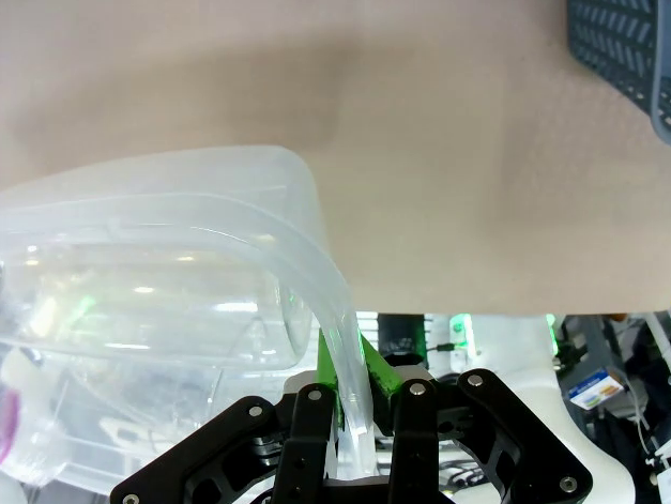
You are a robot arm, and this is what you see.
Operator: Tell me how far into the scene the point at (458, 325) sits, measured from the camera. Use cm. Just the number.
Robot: 57.8
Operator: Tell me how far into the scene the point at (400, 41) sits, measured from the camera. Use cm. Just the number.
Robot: 24.2
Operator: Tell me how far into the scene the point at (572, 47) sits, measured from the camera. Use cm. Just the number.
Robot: 22.4
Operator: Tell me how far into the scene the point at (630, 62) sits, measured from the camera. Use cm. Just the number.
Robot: 14.9
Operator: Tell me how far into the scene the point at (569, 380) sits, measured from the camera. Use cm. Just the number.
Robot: 133.8
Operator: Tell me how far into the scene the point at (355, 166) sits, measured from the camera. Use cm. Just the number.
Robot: 30.8
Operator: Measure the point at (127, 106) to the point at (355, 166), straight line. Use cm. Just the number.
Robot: 20.2
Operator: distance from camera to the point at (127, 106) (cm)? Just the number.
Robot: 28.1
